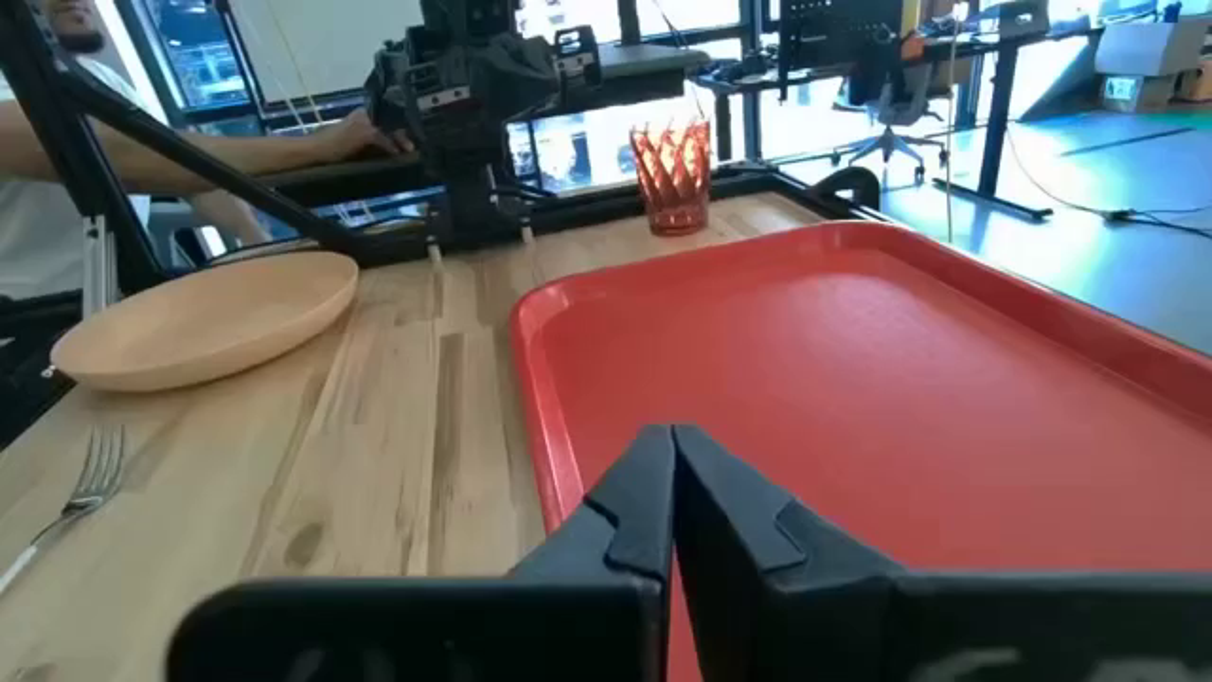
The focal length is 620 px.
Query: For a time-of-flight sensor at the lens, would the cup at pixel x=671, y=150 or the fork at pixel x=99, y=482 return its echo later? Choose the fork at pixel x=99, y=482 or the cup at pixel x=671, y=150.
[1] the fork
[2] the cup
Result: 2
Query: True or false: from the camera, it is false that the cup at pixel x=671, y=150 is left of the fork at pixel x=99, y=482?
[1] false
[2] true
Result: 2
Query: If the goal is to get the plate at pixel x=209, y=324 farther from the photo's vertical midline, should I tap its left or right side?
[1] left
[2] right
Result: 2
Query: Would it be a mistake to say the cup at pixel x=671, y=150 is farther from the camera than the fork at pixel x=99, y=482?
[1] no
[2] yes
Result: 1
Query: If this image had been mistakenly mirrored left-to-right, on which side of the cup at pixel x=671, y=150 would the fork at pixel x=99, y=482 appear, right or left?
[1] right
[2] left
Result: 1
